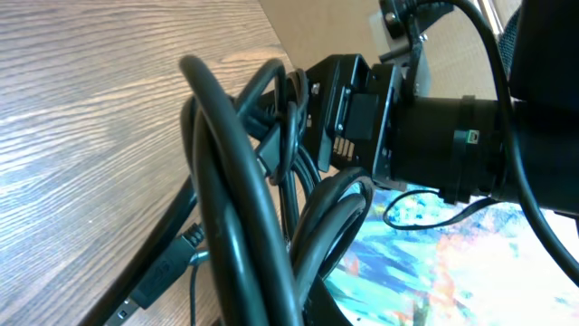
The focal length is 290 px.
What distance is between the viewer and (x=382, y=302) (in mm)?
1074

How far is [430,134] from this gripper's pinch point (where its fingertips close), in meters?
0.117

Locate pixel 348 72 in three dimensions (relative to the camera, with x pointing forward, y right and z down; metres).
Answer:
(0.164, 0.033, -0.051)

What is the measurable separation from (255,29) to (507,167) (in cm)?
68.9

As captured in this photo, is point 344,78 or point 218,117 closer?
point 218,117

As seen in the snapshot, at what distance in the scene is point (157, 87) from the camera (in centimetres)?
46.9

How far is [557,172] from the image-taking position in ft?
0.450

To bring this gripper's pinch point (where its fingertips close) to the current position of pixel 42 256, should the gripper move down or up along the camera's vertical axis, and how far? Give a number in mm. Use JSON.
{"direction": "down", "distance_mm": 65}

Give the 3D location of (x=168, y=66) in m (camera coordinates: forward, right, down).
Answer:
(0.496, -0.206, -0.164)

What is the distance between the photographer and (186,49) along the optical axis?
0.536 m

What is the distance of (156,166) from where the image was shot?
1.409ft

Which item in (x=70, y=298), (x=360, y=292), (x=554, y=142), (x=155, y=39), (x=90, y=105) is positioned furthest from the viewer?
(x=360, y=292)

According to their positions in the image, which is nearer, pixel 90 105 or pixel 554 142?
pixel 554 142

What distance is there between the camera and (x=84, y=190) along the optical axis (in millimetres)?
352

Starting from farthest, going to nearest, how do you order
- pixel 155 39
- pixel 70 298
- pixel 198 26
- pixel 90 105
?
pixel 198 26 → pixel 155 39 → pixel 90 105 → pixel 70 298

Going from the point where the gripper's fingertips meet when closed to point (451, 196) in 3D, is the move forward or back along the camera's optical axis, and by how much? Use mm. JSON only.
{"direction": "forward", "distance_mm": 74}

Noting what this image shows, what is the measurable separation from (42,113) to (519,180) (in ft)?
1.492

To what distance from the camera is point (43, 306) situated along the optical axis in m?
0.297

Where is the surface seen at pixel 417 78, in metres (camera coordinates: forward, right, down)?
(0.182, 0.079, -0.053)

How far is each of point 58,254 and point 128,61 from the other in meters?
0.284

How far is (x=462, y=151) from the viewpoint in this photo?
0.517 ft

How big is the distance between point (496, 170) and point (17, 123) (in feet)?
1.463

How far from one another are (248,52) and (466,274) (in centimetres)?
87.5

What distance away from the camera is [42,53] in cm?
35.8

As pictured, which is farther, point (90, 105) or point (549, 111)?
point (90, 105)

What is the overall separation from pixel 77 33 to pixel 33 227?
0.262 metres

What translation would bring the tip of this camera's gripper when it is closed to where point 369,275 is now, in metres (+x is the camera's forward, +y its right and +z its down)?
(0.952, 0.284, 0.368)
